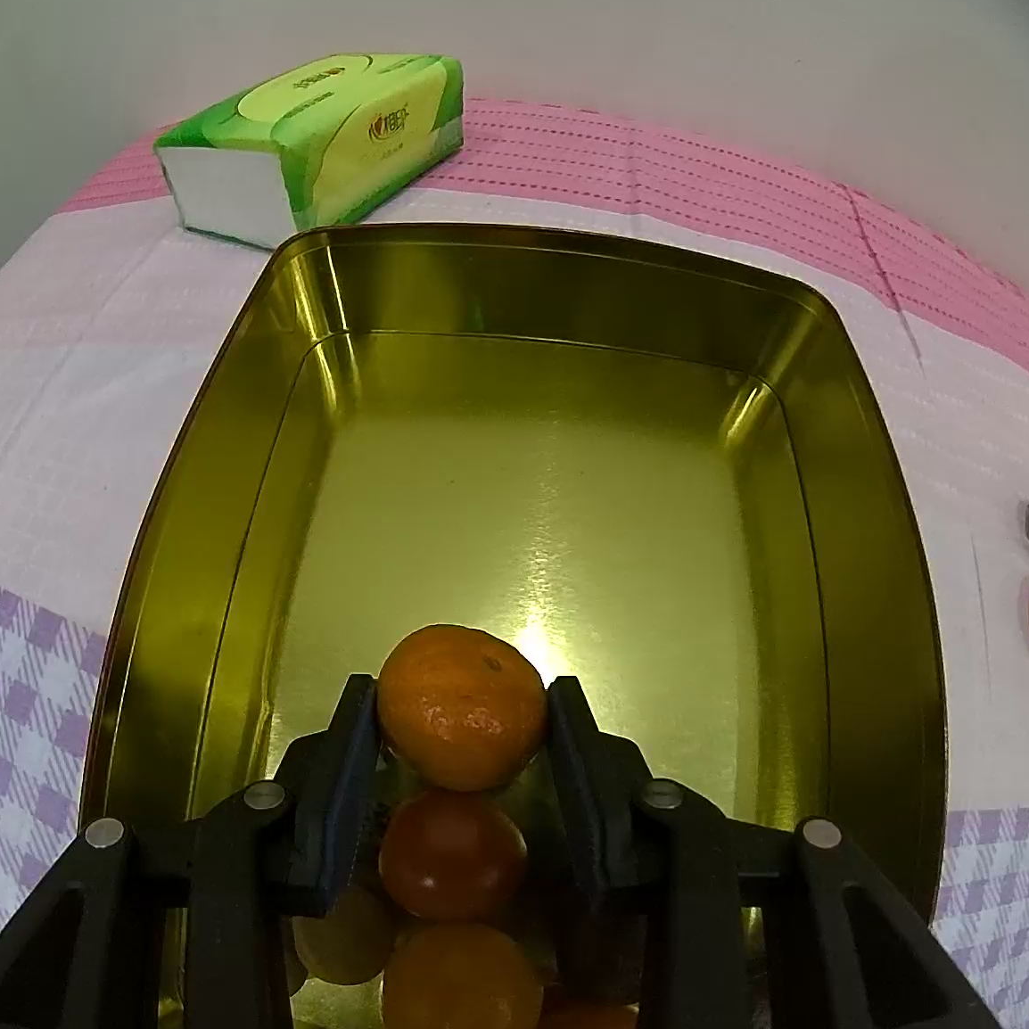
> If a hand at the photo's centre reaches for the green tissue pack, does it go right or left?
left
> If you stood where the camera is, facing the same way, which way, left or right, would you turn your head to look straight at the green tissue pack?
left
